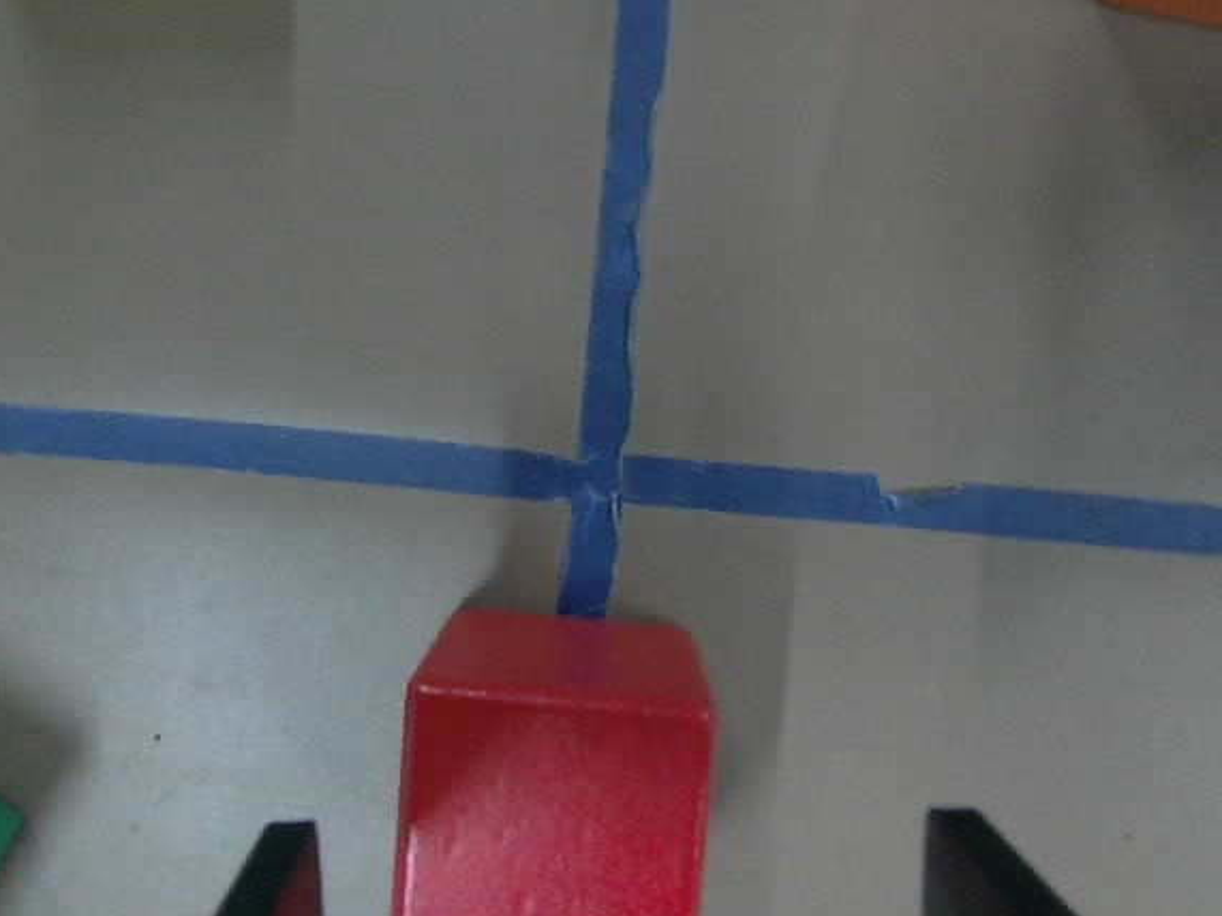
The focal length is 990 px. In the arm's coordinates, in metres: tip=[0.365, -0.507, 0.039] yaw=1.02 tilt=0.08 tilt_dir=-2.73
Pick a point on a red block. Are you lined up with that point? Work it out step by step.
Red block: at (559, 735)
Where the gripper would land: (616, 842)
Error right in the picture ≈ -0.009 m
Error up in the picture ≈ 0.019 m
Picture right, in the arm's axes = (cos(yaw), sin(yaw)) = (cos(1.02), sin(1.02)) = (0.523, 0.852)
Picture up, in the arm's axes = (-sin(yaw), cos(yaw)) = (-0.852, 0.523)
Move = error right · picture right + error up · picture up = -0.009 · (0.523, 0.852) + 0.019 · (-0.852, 0.523) = (-0.021, 0.002) m
Goal = tip + move = (0.365, -0.507) + (-0.021, 0.002) = (0.344, -0.505) m
Distance to move = √((-0.021)² + 0.002²) = 0.021 m
Lined up (within 0.02 m)? 0.021 ≥ 0.02, so no
